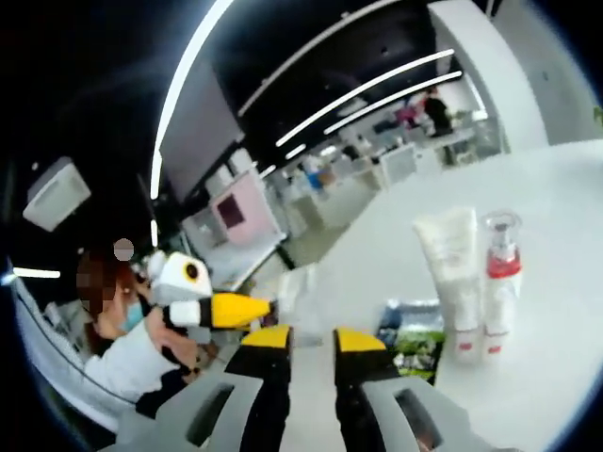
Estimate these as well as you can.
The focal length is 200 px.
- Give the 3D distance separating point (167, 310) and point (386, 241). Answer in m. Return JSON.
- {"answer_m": 0.540}
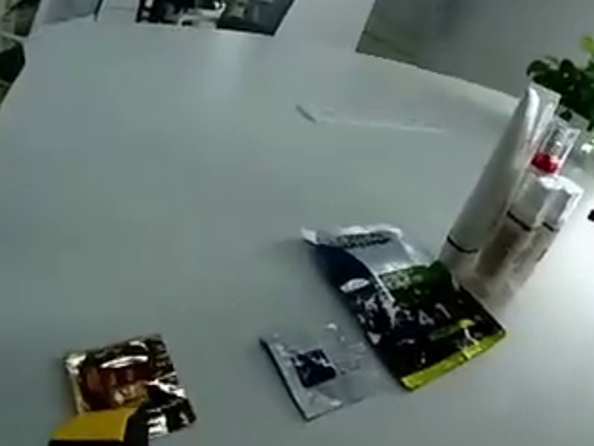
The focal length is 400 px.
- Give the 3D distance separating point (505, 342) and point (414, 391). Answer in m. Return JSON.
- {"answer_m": 0.109}
